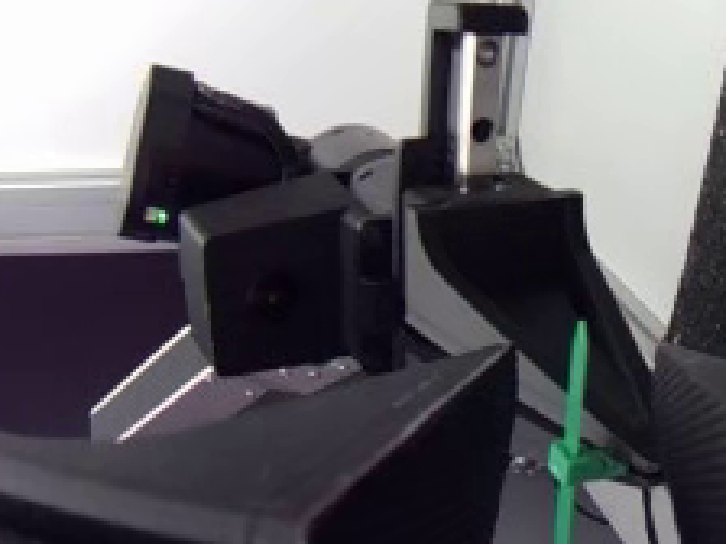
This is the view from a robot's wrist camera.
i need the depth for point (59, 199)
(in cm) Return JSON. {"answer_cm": 74.6}
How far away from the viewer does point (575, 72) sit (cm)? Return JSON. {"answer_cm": 64.1}
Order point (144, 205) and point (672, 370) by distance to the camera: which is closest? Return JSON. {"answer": "point (672, 370)"}
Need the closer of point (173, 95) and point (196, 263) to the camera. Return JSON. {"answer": "point (196, 263)"}
